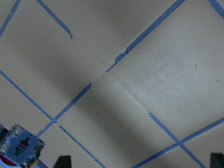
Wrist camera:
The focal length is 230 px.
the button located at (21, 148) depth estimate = 9.6 inches
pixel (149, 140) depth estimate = 21.9 inches
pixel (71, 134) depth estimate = 25.2 inches
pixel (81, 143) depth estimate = 25.4 inches
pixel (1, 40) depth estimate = 22.2 inches
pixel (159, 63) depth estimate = 17.8 inches
